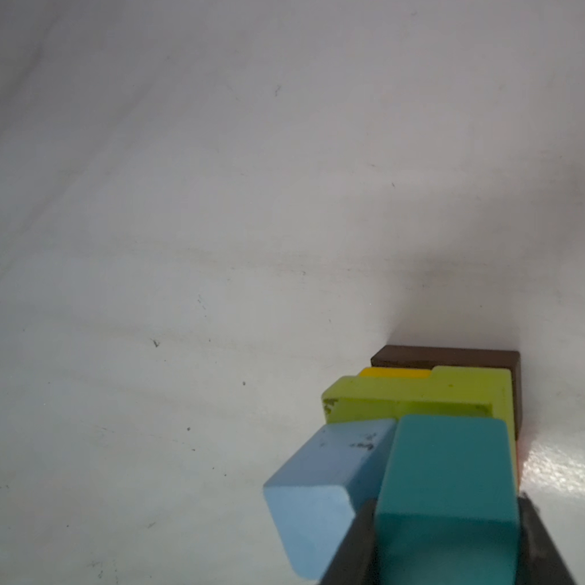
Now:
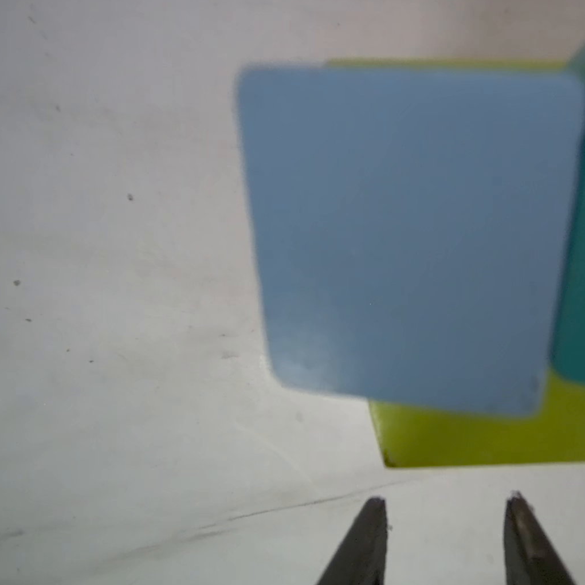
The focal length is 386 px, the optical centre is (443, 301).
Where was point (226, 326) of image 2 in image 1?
hidden
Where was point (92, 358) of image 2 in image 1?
[225, 473]
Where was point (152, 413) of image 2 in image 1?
[258, 509]
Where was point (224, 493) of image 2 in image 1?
hidden
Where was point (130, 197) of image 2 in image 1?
[243, 383]
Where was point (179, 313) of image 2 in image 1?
[271, 447]
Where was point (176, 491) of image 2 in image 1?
[274, 563]
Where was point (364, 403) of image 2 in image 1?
hidden
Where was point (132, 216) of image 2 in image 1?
[245, 393]
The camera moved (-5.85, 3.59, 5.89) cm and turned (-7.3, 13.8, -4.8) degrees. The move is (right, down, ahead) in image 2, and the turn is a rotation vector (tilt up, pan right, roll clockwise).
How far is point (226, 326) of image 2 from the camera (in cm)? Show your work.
In image 1: hidden, so can't triangulate
Estimated depth ~ 13.2 cm
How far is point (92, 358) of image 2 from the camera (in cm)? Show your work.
In image 1: (225, 473)
Lens distortion: small, but non-square pixels can throw off triangulation
Estimated depth ~ 14.6 cm
